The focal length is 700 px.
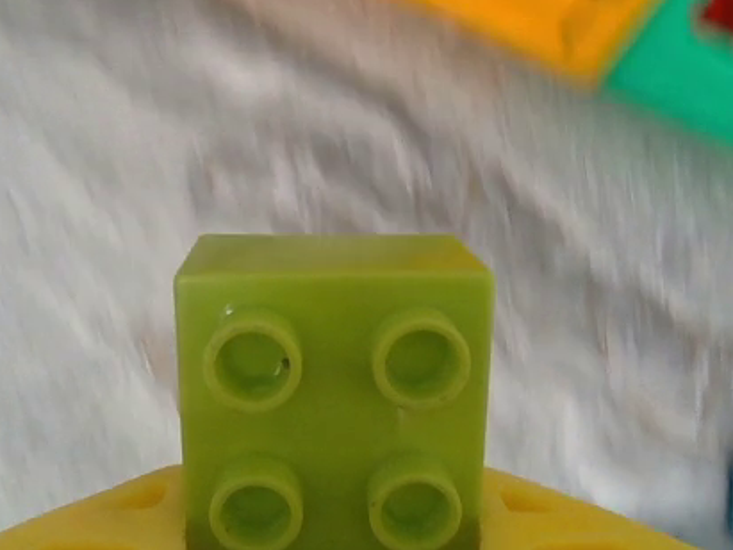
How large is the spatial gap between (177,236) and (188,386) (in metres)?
0.162

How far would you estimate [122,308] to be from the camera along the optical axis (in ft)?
0.695

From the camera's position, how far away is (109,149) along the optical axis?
0.215 m

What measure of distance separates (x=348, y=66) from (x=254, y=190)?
0.184ft

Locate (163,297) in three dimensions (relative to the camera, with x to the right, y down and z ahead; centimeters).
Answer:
(-6.4, 0.7, 21.6)

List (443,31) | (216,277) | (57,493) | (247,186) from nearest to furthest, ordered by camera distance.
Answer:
(216,277) → (57,493) → (247,186) → (443,31)

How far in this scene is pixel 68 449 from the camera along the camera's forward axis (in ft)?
0.666

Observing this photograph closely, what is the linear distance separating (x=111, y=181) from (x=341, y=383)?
172mm

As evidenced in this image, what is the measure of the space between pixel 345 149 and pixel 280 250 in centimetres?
16.9

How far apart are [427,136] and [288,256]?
0.609 ft

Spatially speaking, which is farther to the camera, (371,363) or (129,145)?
(129,145)

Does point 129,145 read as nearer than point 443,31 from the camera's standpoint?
Yes

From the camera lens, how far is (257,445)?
0.067 m

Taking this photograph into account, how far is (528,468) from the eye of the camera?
0.246 m

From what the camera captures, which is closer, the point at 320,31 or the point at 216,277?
the point at 216,277

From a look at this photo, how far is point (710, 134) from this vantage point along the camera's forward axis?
0.249 metres

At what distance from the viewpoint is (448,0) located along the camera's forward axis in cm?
22.0

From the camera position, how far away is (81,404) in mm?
205

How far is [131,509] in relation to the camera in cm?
7.8

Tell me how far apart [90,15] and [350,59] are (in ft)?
0.289

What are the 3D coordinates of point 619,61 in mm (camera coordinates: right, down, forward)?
(82, -69, 229)

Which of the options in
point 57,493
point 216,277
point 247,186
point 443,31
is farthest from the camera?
point 443,31

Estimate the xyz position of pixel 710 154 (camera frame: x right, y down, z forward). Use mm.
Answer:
(136, -48, 283)
